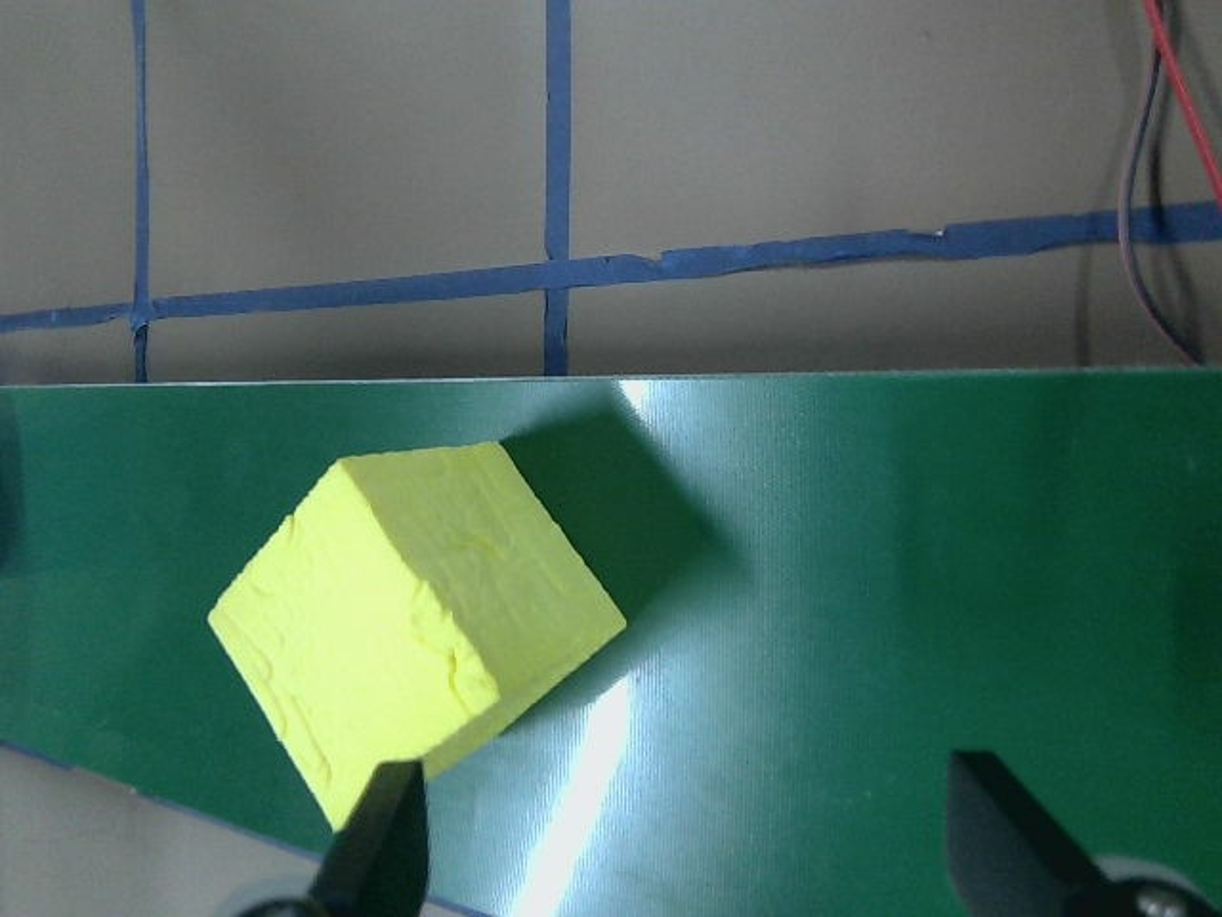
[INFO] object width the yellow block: 84 millimeters
